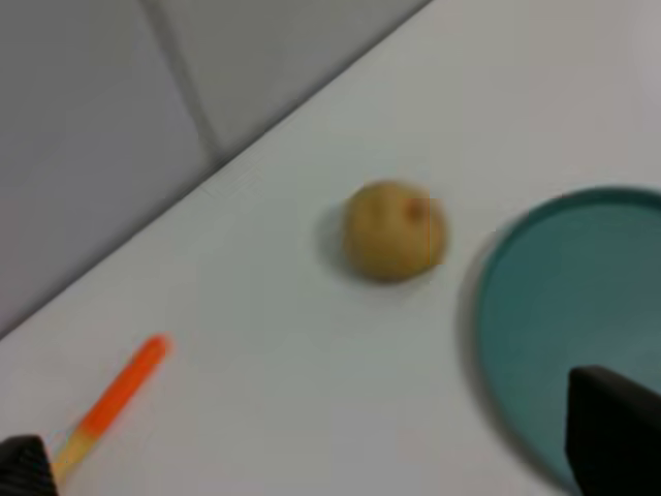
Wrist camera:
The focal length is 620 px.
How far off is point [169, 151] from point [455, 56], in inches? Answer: ~9.6 inches
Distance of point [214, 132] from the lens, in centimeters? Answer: ~46.7 centimeters
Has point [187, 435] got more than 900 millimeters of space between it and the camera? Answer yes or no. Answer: no
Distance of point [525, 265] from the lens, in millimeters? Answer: ~413 millimeters
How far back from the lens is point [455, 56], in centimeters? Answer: ~51.8 centimeters
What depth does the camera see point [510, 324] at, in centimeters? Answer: ~39.5 centimeters
